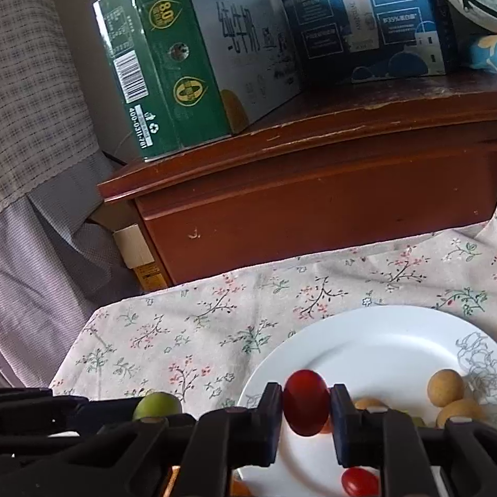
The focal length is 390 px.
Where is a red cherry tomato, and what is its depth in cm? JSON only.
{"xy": [304, 392], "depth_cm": 13.7}
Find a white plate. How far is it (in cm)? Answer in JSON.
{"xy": [385, 352], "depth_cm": 30.6}
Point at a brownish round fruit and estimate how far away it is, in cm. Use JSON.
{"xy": [445, 387], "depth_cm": 23.7}
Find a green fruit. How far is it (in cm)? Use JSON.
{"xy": [157, 403], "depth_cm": 18.3}
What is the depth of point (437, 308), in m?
0.328
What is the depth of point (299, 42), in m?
0.518
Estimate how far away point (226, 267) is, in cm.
45.9
